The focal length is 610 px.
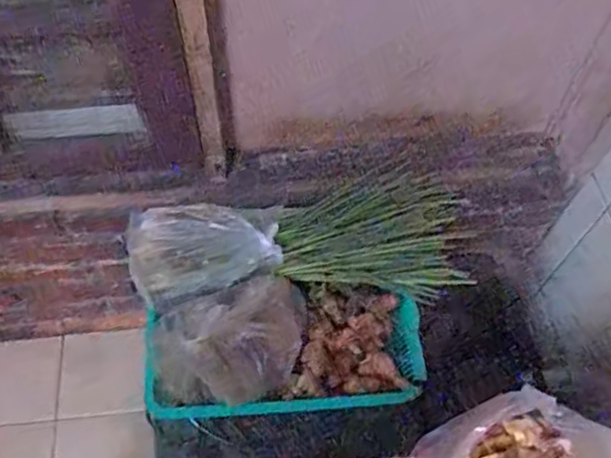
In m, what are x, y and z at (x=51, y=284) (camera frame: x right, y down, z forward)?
(-0.495, 0.108, 1.191)

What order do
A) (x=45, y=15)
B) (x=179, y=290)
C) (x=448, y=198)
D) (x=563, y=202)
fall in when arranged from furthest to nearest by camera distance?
1. (x=563, y=202)
2. (x=448, y=198)
3. (x=179, y=290)
4. (x=45, y=15)

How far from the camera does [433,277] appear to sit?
3.044 feet

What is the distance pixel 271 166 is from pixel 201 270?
255 millimetres

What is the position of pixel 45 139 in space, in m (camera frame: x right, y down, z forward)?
(-0.396, -0.136, 0.934)

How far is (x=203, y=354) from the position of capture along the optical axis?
0.810 metres

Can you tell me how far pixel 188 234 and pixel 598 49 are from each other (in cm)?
68.0

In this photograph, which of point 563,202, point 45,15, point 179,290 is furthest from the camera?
point 563,202

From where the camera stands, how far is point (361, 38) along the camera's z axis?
0.947 meters

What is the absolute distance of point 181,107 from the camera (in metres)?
0.959

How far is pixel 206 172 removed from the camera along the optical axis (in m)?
1.035

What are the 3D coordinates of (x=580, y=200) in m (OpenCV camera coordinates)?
(0.502, -0.052, 1.122)

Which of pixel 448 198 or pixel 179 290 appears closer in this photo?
pixel 179 290

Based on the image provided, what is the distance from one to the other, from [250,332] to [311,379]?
0.128 m

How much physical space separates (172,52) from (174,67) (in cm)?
3.2

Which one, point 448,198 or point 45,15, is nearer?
point 45,15

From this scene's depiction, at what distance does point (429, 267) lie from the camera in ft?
3.043

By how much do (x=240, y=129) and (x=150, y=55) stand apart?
199 mm

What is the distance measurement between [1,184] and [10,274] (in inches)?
9.63

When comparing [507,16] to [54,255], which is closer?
[507,16]

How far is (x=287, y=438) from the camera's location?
937 mm

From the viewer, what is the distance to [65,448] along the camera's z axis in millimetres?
1299

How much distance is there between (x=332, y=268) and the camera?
0.925 m
